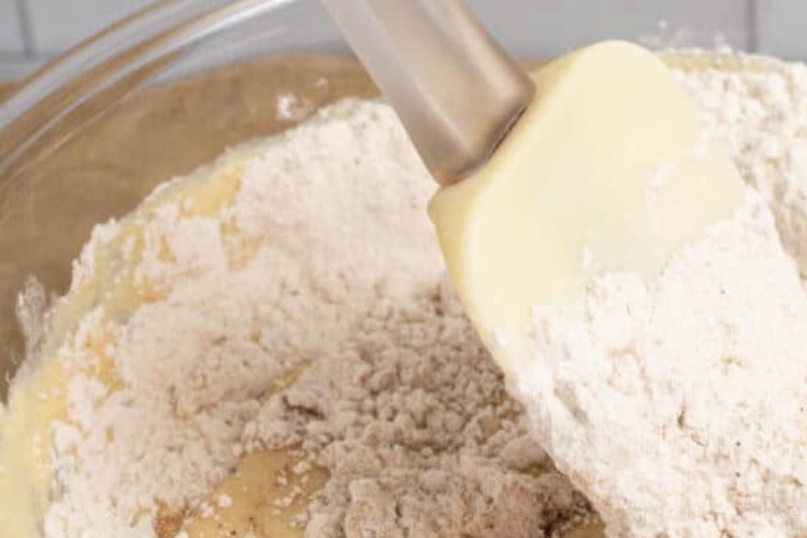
- Give me the range from the camera to the silicone spatula at (459, 84).
- It's about 22.2 in away.
- Would a 0.7 in slot accommodate the white spatula head widthwise?
- no
- How far away from the viewer does the white spatula head sit?
- It's 22.5 in away.
